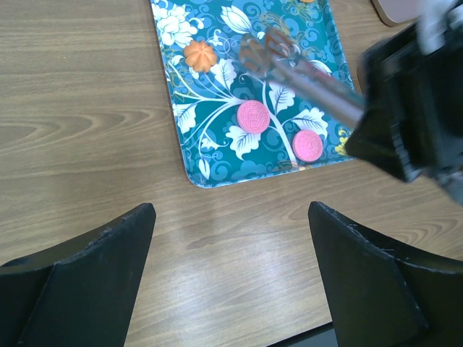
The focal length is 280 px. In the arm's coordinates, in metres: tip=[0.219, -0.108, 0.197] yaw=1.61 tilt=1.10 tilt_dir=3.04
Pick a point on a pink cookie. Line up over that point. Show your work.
Pink cookie: pixel (253, 116)
Going straight down, the gripper lands at: (189, 222)
Error right in the picture ≈ 0.077 m
Error up in the picture ≈ 0.135 m
Picture right, in the arm's axes = (cos(yaw), sin(yaw)) = (cos(1.61), sin(1.61)) = (-0.039, 0.999)
Picture up, in the arm's axes = (-sin(yaw), cos(yaw)) = (-0.999, -0.039)
Move = error right × picture right + error up × picture up = 0.077 × (-0.039, 0.999) + 0.135 × (-0.999, -0.039) = (-0.138, 0.072) m
Target = tip + move = (0.219, -0.108) + (-0.138, 0.072) = (0.081, -0.036) m
Length of the move = √((-0.138)² + 0.072²) = 0.156 m
Already lined up (within 0.02 m)? 0.156 ≥ 0.02, so no
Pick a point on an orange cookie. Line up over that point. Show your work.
Orange cookie: pixel (200, 56)
Going straight down, the gripper lands at: (189, 222)
Error right in the picture ≈ 0.007 m
Error up in the picture ≈ 0.209 m
Picture right, in the arm's axes = (cos(yaw), sin(yaw)) = (cos(1.61), sin(1.61)) = (-0.039, 0.999)
Picture up, in the arm's axes = (-sin(yaw), cos(yaw)) = (-0.999, -0.039)
Move = error right × picture right + error up × picture up = 0.007 × (-0.039, 0.999) + 0.209 × (-0.999, -0.039) = (-0.209, -0.001) m
Target = tip + move = (0.219, -0.108) + (-0.209, -0.001) = (0.010, -0.109) m
Length of the move = √((-0.209)² + (-0.001)²) = 0.209 m
Already lined up (within 0.02 m)? 0.209 ≥ 0.02, so no
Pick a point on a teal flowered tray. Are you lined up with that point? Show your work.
Teal flowered tray: pixel (222, 155)
Going straight down, the gripper lands at: (189, 222)
Error right in the picture ≈ 0.038 m
Error up in the picture ≈ 0.083 m
Picture right, in the arm's axes = (cos(yaw), sin(yaw)) = (cos(1.61), sin(1.61)) = (-0.039, 0.999)
Picture up, in the arm's axes = (-sin(yaw), cos(yaw)) = (-0.999, -0.039)
Move = error right × picture right + error up × picture up = 0.038 × (-0.039, 0.999) + 0.083 × (-0.999, -0.039) = (-0.084, 0.035) m
Target = tip + move = (0.219, -0.108) + (-0.084, 0.035) = (0.135, -0.073) m
Length of the move = √((-0.084)² + 0.035²) = 0.091 m
Lined up (within 0.02 m)? 0.091 ≥ 0.02, so no
